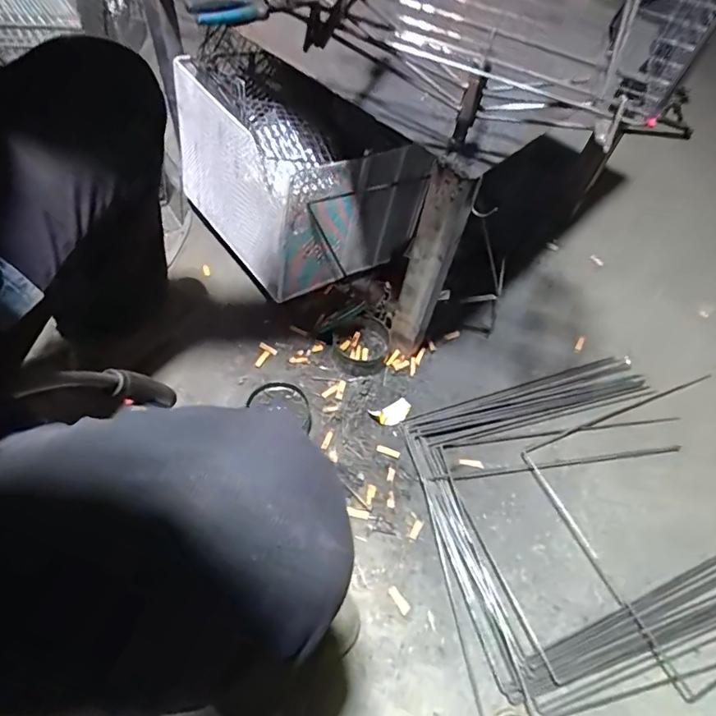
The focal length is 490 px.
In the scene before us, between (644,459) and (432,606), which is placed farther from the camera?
(644,459)

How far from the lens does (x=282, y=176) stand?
0.700 metres

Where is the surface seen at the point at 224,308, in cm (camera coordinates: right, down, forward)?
(-23.7, -8.8, 87.2)

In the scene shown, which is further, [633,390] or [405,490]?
[633,390]

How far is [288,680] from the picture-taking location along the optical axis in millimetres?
542

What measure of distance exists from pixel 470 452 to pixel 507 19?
1.795 ft

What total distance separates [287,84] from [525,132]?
1.449ft

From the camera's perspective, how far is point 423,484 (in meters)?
0.708

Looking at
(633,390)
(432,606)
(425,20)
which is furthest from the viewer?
(633,390)

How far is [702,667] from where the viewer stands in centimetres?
60.2

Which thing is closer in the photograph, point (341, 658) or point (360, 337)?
point (341, 658)

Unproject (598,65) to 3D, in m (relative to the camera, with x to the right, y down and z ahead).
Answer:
(0.207, -0.253, 0.423)

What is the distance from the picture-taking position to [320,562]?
0.674 ft

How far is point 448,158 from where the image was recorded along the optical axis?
0.513 metres

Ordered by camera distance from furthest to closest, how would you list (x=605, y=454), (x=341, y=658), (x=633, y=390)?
(x=633, y=390), (x=605, y=454), (x=341, y=658)

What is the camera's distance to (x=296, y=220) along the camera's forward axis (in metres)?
0.755

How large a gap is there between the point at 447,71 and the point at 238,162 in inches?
16.01

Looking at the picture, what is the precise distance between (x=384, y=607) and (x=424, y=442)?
9.13 inches

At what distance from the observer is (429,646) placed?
602 mm

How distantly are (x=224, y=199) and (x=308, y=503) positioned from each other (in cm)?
73.5

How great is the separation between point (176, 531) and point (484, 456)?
24.25 inches

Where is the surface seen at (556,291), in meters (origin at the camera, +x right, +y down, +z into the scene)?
(0.369, -0.125, 0.914)

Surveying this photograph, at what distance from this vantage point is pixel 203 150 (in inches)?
32.31
